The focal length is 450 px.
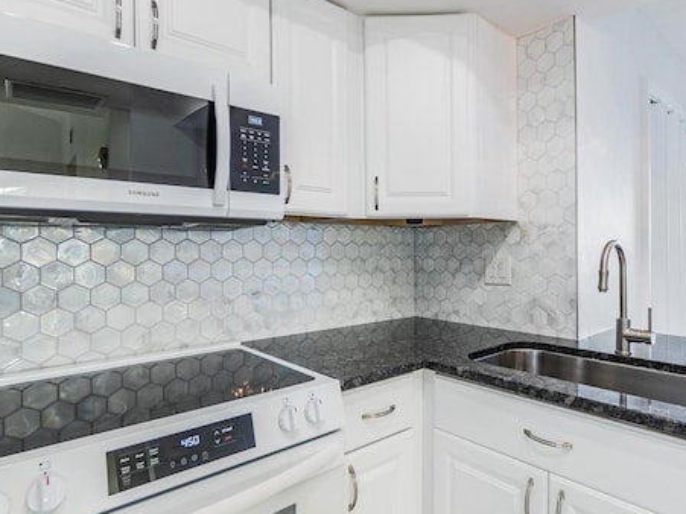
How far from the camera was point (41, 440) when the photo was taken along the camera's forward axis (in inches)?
33.8

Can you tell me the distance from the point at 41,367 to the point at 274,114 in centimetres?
96

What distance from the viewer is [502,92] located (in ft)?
5.75

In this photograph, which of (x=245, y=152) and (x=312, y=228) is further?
(x=312, y=228)

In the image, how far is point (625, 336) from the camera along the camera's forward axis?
1.41 metres

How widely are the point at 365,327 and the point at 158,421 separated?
3.76ft

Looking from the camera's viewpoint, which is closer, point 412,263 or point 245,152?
point 245,152

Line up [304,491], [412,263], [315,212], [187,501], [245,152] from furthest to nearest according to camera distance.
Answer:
[412,263], [315,212], [245,152], [304,491], [187,501]

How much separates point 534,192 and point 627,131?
65 cm

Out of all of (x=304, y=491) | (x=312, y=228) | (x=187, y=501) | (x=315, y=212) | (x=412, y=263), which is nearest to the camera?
(x=187, y=501)

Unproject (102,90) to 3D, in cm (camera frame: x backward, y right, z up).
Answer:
(-108, -53, 37)

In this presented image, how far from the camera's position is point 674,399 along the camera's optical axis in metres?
1.28

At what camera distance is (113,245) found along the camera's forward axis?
145 centimetres

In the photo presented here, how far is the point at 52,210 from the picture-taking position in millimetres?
1049

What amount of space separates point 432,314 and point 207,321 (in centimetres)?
106

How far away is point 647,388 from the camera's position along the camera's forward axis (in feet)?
4.38

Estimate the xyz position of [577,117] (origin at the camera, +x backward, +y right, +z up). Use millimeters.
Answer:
(-1622, 888, 526)

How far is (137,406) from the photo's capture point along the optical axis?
1022 millimetres

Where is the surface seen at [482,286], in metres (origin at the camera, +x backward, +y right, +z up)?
(-1.94, 0.63, -0.13)

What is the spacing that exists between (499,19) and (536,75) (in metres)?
0.26

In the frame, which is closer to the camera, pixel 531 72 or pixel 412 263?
pixel 531 72

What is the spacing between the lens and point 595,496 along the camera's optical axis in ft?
3.30

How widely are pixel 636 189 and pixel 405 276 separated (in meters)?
1.18
